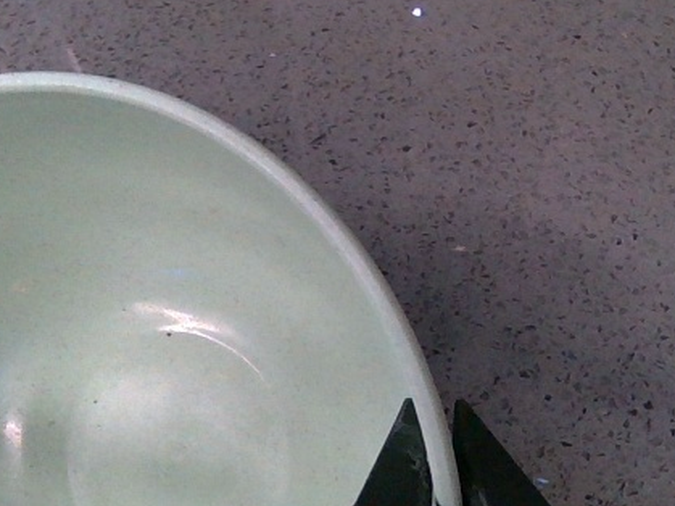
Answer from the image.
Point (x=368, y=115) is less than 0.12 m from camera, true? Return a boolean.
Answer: False
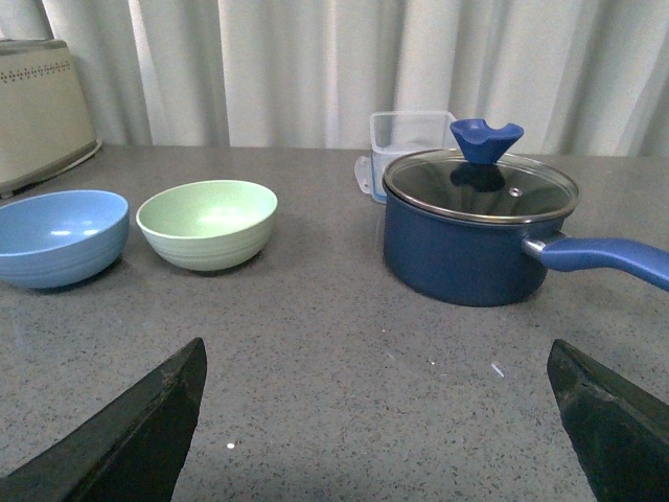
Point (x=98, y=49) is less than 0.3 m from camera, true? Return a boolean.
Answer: False
